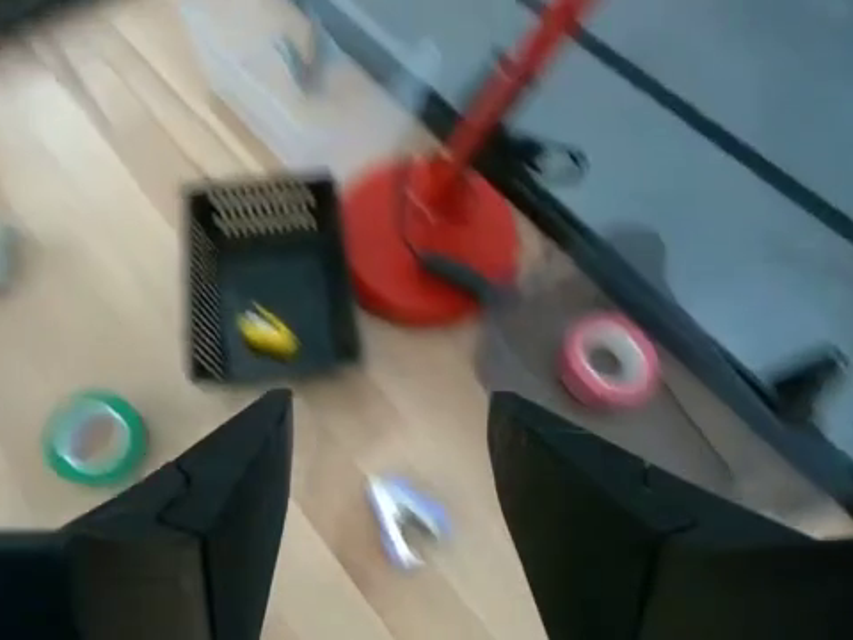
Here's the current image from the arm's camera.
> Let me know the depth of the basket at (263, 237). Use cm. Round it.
Somewhere near 47 centimeters.
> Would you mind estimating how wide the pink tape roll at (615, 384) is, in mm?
About 65 millimeters across.
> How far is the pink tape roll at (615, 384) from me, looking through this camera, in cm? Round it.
About 39 centimeters.
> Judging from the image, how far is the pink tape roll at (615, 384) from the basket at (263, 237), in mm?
Around 285 millimeters.
